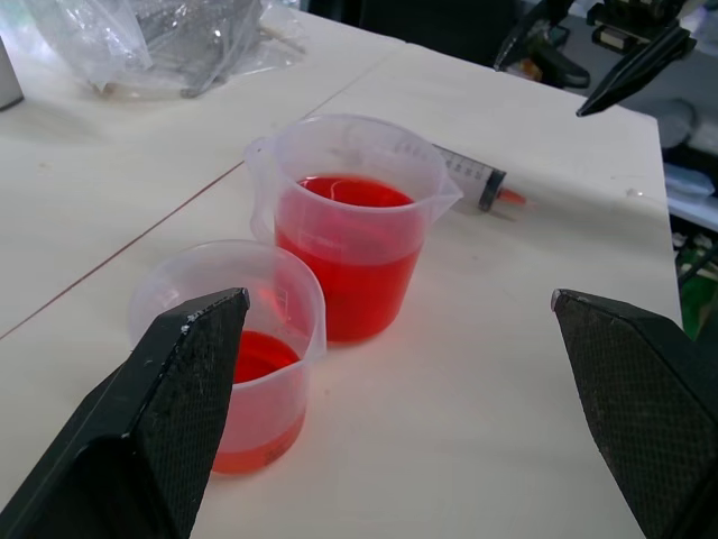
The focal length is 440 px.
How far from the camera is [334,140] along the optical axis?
270 mm

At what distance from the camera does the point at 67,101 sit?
1.376 feet

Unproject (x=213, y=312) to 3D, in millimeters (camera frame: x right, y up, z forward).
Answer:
(-26, -7, 79)

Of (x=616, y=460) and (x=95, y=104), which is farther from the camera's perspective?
(x=95, y=104)

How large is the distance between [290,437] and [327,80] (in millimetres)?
449

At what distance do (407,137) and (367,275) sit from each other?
87 millimetres

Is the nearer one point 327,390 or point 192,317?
point 192,317

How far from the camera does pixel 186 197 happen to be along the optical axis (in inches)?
13.40

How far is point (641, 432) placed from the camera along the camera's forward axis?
0.223 ft

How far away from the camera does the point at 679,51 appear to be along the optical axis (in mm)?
267

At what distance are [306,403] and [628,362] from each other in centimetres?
16.6

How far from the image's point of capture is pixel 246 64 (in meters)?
0.511

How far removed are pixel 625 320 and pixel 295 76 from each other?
0.528 meters

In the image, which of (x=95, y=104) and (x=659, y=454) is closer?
(x=659, y=454)

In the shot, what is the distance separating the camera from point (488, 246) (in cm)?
33.8

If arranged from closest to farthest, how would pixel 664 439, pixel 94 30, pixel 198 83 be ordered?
pixel 664 439
pixel 94 30
pixel 198 83

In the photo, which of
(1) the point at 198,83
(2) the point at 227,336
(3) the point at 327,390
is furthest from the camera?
(1) the point at 198,83

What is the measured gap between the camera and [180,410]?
0.065 metres

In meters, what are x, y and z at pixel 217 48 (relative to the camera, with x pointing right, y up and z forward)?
(-0.148, 0.231, 0.455)

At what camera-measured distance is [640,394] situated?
69 mm

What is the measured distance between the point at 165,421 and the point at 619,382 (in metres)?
0.072

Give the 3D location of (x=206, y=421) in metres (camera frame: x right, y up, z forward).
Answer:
(-0.026, -0.026, 0.075)

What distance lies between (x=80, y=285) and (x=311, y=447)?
17.1 centimetres
